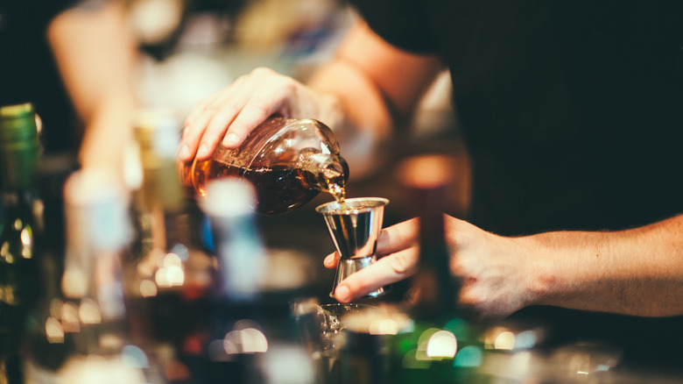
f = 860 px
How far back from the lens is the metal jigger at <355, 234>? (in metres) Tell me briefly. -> Looking through the camera, the metal jigger at <355, 234> is about 0.587 m away.
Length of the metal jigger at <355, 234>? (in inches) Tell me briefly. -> A ruler laid along the metal jigger at <355, 234> would read about 2.7 in.
